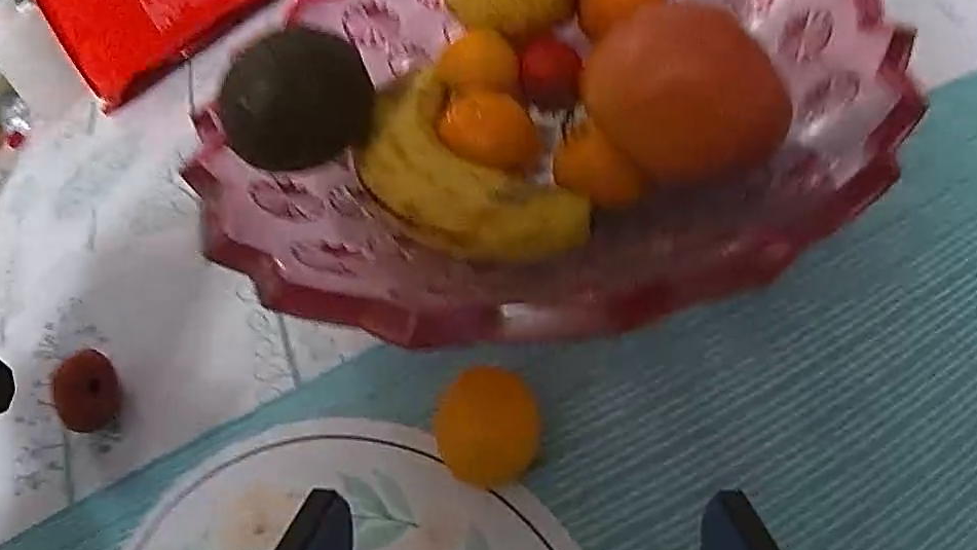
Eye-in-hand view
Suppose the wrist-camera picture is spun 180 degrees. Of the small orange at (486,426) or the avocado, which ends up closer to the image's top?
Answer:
The small orange.
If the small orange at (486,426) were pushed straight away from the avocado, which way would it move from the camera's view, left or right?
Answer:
Right.
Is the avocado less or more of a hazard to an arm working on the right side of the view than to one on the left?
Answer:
Less.
